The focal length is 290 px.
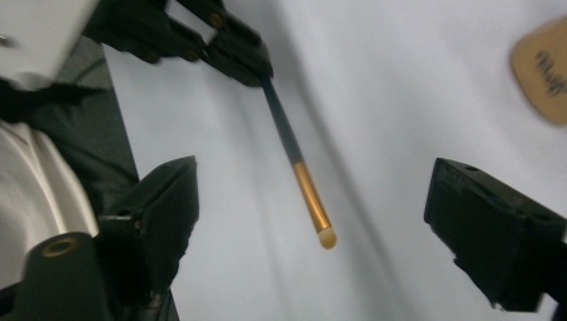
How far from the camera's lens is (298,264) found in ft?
0.74

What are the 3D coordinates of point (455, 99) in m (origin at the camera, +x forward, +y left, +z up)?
(0.239, -0.143, 0.050)

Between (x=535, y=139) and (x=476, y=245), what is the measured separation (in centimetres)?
21.6

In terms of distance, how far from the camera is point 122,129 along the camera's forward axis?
1.041 ft

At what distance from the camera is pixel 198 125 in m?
0.26

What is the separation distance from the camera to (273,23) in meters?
0.27

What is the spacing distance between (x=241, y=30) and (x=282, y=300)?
19.3cm

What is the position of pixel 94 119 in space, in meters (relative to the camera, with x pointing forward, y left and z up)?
(0.330, 0.216, 0.046)

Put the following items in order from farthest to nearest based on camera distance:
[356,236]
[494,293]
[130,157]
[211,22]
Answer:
[130,157], [356,236], [211,22], [494,293]

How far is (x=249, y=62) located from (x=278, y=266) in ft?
0.50

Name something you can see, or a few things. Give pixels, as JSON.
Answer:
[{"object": "thin dark brush", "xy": [284, 131]}]

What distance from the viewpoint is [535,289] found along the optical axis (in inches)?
2.52

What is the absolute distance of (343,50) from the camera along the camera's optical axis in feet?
0.85

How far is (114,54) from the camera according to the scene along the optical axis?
285 millimetres

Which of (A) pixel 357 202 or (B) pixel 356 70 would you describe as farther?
(B) pixel 356 70

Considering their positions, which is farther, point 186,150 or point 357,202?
point 186,150

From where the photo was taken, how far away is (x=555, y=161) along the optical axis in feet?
0.73

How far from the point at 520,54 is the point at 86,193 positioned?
40.2cm
